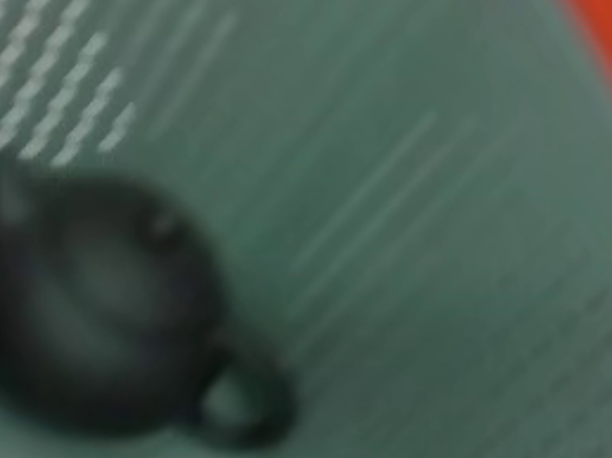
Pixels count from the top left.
1. Which of these is closer to the viewer: the spot at (x=532, y=440) or the spot at (x=278, y=172)?
The spot at (x=532, y=440)
2. If I drew a straight line from the spot at (x=468, y=395) to the spot at (x=357, y=447), how long would it be, in mm?
45 mm
3. How far is the spot at (x=278, y=172) located from the spot at (x=347, y=240), in mm?
32 mm
4. From the camera, how far is the spot at (x=357, y=447), in mm?
394 mm
5. how far the spot at (x=93, y=316) from the spot at (x=532, y=440)
I need it in mm.
115 mm
6. Distance of the spot at (x=468, y=395) from the lens, in mm?
363 mm
